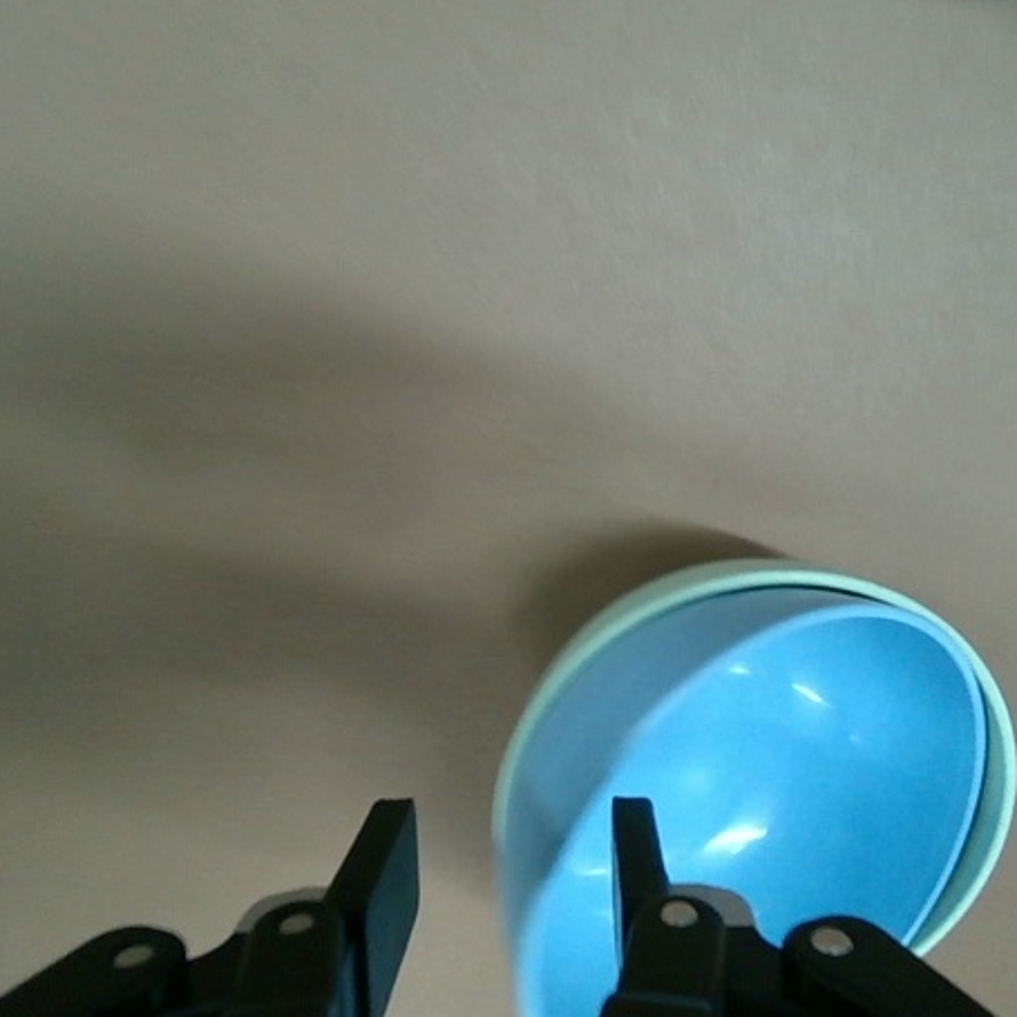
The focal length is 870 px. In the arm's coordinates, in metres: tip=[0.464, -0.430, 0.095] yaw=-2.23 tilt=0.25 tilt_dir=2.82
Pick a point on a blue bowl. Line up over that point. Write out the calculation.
Blue bowl: pixel (801, 732)
Where the gripper would land: (508, 715)
Error right in the picture ≈ 0.084 m
Error up in the picture ≈ -0.030 m
Picture right, in the arm's axes = (cos(yaw), sin(yaw)) = (cos(-2.23), sin(-2.23)) = (-0.612, -0.790)
Picture up, in the arm's axes = (-sin(yaw), cos(yaw)) = (0.790, -0.612)
Move = error right · picture right + error up · picture up = 0.084 · (-0.612, -0.790) + (-0.030) · (0.790, -0.612) = (-0.075, -0.048) m
Goal = tip + move = (0.464, -0.430) + (-0.075, -0.048) = (0.389, -0.478) m
Distance to move = √((-0.075)² + (-0.048)²) = 0.089 m
Already lined up (within 0.02 m)? 0.089 ≥ 0.02, so no
